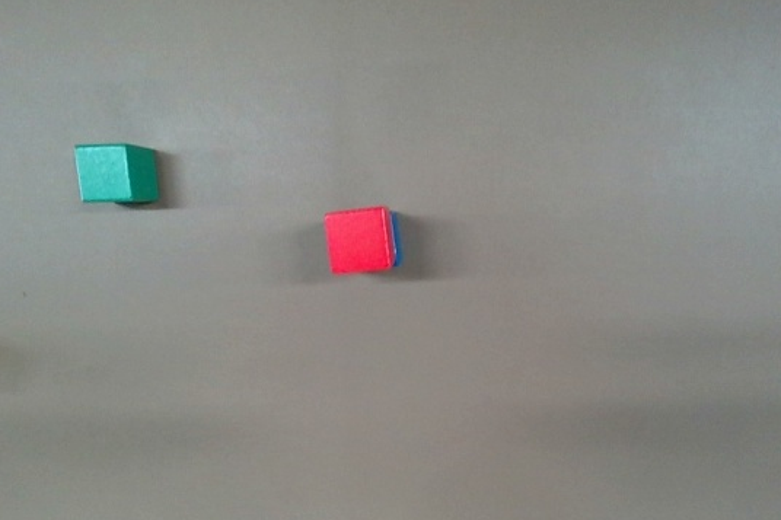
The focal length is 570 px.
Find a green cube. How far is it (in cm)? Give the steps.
Position in the image: (115, 172)
Edges: (117, 143), (117, 201)
Size in the image = 201 − 143 = 58 px
True size ≈ 5.1 cm
Distance from the camera = focal length × true size / size in the image = 570 × 5.1 / 58 = 50.1 cm
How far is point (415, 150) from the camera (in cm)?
52.3
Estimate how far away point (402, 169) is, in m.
0.527
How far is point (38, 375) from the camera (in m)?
0.603
